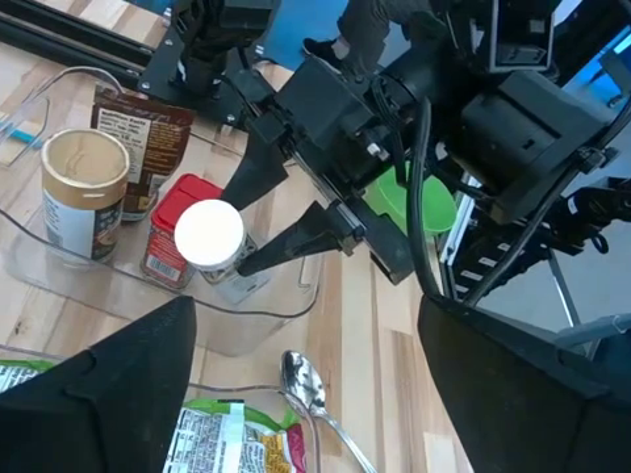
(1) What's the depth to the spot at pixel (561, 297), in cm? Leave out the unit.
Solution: 208.5
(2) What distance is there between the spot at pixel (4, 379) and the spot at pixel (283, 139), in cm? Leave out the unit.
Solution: 21.1
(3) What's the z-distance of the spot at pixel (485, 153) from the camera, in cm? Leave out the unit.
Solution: 25.5
